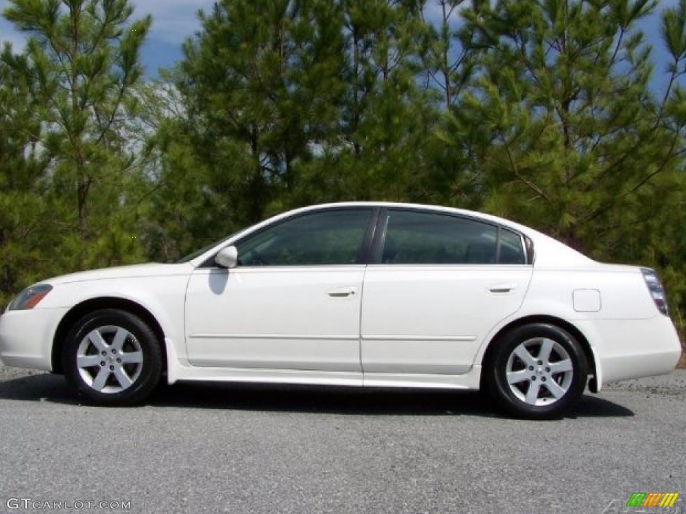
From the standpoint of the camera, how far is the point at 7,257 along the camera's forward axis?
10.4 m

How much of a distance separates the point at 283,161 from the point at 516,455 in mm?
6636

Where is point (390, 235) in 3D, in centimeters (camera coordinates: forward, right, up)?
(601, 35, 16)

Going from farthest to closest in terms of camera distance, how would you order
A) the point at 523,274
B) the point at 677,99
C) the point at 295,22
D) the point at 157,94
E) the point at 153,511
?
the point at 157,94 > the point at 295,22 > the point at 677,99 > the point at 523,274 > the point at 153,511

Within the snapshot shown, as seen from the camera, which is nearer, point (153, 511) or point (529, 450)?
point (153, 511)

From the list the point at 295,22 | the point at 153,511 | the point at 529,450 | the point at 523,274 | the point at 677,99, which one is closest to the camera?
the point at 153,511

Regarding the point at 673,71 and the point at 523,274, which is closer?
the point at 523,274

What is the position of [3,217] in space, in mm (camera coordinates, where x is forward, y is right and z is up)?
(10265, -4234, 491)

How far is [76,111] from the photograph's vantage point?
10183 millimetres

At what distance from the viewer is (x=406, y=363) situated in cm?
572

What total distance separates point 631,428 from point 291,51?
6.79 m

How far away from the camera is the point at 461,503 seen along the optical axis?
394 centimetres

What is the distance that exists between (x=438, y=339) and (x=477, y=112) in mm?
4021

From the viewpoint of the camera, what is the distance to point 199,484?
413 cm

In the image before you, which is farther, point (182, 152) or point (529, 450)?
point (182, 152)

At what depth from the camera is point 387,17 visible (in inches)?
407

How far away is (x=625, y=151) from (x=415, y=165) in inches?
94.6

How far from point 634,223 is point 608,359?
13.2 ft

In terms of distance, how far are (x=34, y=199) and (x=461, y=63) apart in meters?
5.73

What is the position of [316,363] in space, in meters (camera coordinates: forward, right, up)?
(5.76, -0.18, -0.75)

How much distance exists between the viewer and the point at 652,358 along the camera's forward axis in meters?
5.75

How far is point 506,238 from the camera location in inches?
236

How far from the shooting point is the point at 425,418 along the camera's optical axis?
582 centimetres
